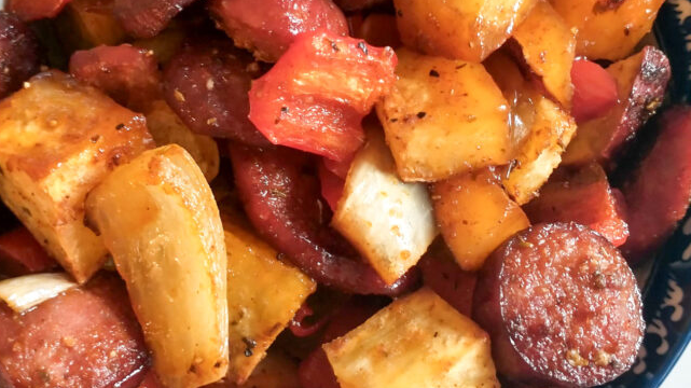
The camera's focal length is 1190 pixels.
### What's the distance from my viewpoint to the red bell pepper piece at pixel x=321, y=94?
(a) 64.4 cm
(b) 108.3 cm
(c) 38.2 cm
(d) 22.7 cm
d

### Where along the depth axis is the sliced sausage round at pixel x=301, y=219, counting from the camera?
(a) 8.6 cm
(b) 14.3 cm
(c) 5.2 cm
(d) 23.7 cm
d

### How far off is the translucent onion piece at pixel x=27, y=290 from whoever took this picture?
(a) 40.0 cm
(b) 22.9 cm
b

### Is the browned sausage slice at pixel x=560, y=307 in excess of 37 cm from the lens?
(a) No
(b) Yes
a

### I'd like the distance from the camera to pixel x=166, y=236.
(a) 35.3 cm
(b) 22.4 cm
b

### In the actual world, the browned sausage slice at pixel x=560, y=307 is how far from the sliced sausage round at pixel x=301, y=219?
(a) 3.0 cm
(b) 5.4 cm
b

